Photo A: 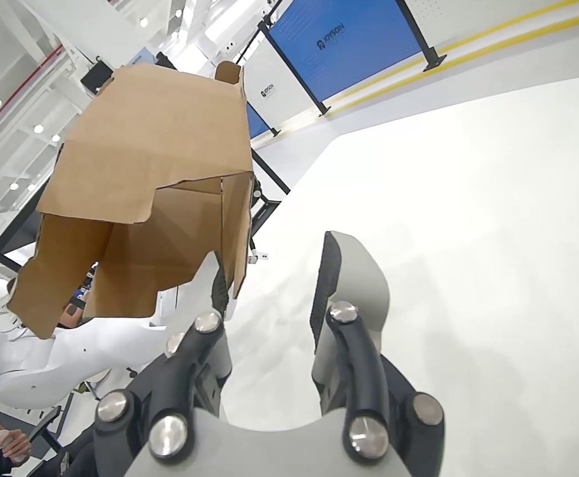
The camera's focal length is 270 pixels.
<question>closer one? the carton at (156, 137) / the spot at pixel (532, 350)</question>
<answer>The carton at (156, 137).</answer>
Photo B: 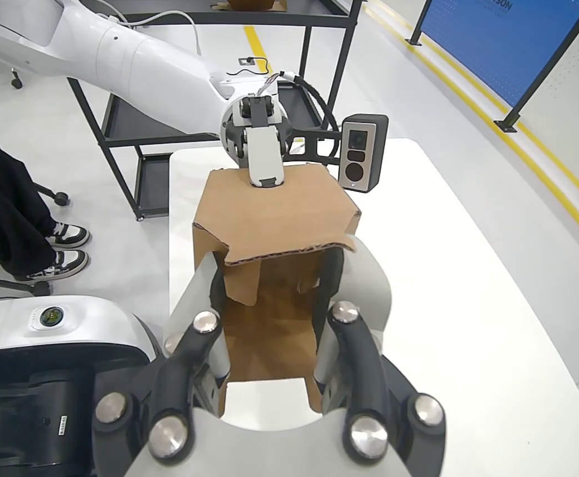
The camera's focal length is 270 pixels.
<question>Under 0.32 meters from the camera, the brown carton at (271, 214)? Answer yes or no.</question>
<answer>Yes.</answer>
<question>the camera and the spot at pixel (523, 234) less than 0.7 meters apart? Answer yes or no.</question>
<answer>No.</answer>
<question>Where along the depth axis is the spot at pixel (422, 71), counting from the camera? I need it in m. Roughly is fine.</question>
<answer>2.3 meters.</answer>
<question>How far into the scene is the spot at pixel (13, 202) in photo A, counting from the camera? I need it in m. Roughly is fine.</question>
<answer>4.2 meters.</answer>
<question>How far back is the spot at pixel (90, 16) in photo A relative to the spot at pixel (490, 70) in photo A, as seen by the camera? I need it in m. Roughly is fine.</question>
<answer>1.3 meters.</answer>
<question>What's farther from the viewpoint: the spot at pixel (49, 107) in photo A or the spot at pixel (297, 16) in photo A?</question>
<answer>The spot at pixel (49, 107) in photo A.</answer>
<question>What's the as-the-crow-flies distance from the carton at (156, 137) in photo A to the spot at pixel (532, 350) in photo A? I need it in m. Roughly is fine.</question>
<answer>0.3 meters.</answer>
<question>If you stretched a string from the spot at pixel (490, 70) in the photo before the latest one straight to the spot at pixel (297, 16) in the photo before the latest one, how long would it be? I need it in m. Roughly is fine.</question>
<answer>1.6 meters.</answer>
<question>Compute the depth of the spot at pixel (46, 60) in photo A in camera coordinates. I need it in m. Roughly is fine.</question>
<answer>3.7 meters.</answer>
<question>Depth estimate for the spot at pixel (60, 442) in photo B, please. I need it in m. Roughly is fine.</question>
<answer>0.5 meters.</answer>
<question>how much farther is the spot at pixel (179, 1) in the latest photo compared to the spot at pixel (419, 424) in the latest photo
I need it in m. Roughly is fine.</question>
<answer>0.6 meters.</answer>
